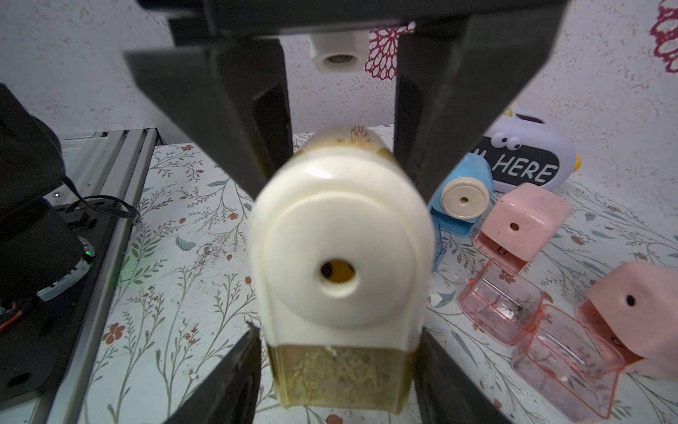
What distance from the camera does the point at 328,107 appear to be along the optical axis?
1.842 feet

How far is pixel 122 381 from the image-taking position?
169 mm

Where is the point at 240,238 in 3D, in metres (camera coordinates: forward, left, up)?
(0.274, 0.113, -0.028)

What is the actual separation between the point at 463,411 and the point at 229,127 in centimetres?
8.8

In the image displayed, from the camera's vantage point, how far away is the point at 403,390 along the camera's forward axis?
3.00 inches

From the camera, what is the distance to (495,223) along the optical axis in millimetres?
257

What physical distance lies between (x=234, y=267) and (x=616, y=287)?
0.338m

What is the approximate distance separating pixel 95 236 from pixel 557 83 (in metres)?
0.782

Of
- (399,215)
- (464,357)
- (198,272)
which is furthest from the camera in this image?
(198,272)

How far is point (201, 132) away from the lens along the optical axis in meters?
0.063

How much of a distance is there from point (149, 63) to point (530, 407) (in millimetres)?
283

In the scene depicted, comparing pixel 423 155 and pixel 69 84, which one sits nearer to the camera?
pixel 423 155

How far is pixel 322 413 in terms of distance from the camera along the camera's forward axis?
0.551ft

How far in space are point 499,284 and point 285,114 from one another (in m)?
0.280

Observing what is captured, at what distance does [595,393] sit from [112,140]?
2.195ft

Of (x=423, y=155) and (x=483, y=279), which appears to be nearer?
(x=423, y=155)

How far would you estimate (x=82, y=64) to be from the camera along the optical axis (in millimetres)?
358

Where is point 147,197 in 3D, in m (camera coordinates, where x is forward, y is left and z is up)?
(0.307, 0.247, 0.018)

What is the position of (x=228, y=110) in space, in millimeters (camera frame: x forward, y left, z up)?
(59, 27, 23)

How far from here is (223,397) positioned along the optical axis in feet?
0.208

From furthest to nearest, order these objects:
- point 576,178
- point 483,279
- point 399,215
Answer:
1. point 576,178
2. point 483,279
3. point 399,215

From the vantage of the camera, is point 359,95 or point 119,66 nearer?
point 119,66

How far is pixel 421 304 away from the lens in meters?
0.061
